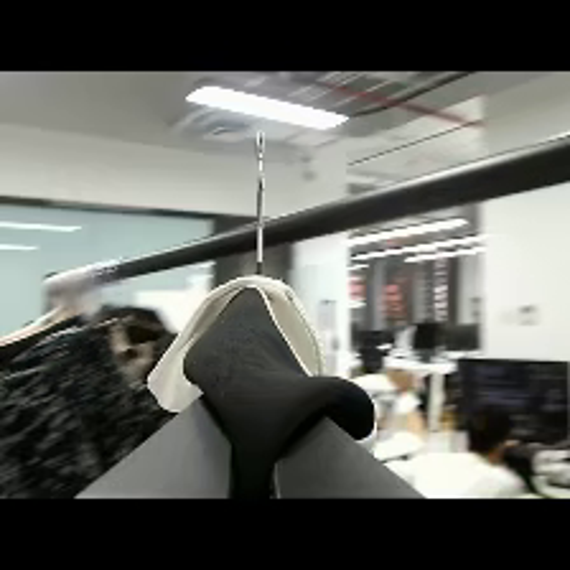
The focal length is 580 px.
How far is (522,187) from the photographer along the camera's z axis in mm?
704

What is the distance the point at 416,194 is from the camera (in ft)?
2.668

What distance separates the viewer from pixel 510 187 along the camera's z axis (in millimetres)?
715

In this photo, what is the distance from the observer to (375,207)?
0.874 m
